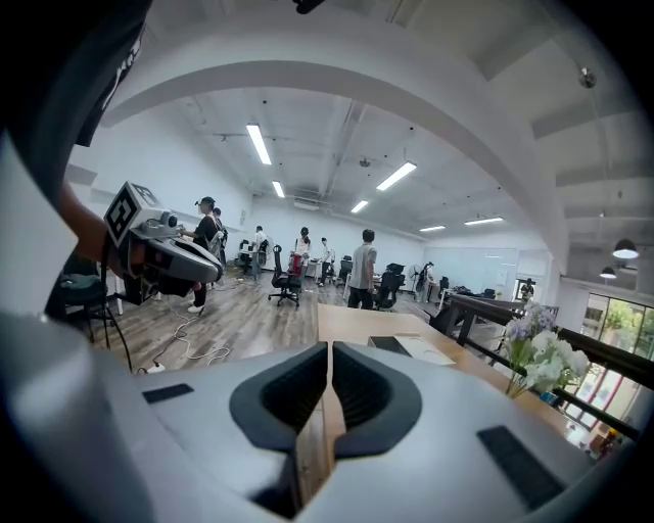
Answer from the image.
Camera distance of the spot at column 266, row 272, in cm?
563.3 cm

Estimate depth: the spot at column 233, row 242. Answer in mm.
4813 mm

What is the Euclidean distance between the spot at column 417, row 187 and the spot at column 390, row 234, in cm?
224.2 cm

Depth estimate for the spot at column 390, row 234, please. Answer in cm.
601.5 cm

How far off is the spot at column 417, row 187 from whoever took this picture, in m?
4.093 m

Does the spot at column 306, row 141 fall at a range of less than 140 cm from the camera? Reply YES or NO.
NO

